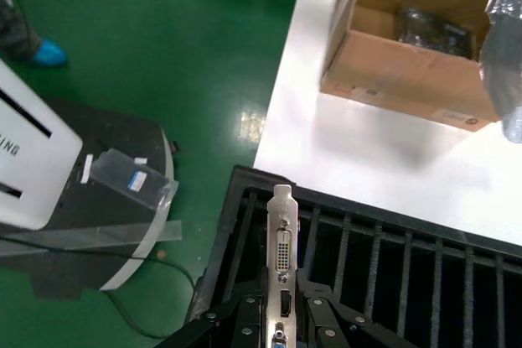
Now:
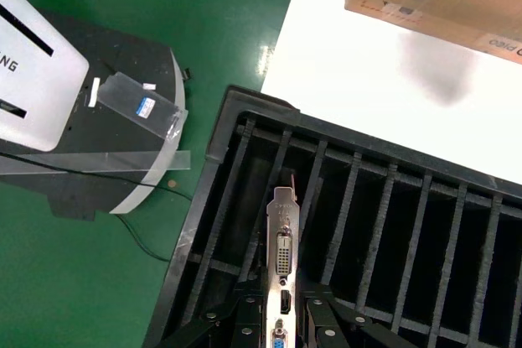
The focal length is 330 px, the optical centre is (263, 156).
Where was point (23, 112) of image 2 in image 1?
[19, 193]
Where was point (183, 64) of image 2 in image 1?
[170, 137]
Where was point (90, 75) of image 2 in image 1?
[83, 152]
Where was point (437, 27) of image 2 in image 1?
[399, 104]
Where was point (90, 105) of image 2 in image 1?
[82, 181]
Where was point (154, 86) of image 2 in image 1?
[145, 160]
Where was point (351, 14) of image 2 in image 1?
[326, 96]
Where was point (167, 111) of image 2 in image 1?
[159, 184]
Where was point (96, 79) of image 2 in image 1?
[89, 156]
